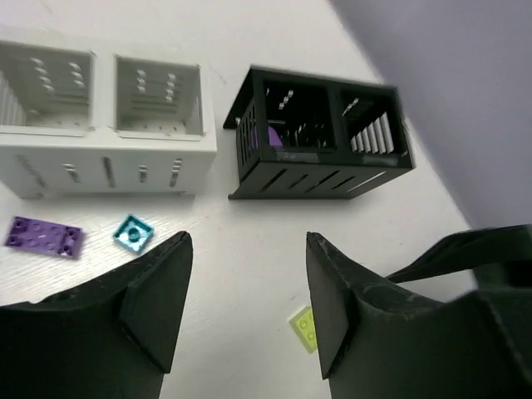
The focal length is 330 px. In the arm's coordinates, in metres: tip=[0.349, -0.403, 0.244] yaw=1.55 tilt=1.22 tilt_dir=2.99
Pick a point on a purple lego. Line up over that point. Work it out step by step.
Purple lego: at (30, 234)
Spot straight below the gripper: (186, 278)
Offset right in the image ≈ -0.150 m
Offset up in the image ≈ 0.033 m
Image right, in the arm's axes = (cos(yaw), sin(yaw)) = (cos(1.55), sin(1.55)) = (0.021, 1.000)
Image up, in the arm's axes = (-sin(yaw), cos(yaw)) = (-1.000, 0.021)
Move = offset right × image right + offset up × image up = -0.150 × (0.021, 1.000) + 0.033 × (-1.000, 0.021) = (-0.036, -0.149) m
New position = tip + move = (0.349, -0.403) + (-0.036, -0.149) = (0.313, -0.552) m
Length of the move = √((-0.036)² + (-0.149)²) = 0.153 m
Lined up already (within 0.02 m)? 0.153 ≥ 0.02, so no
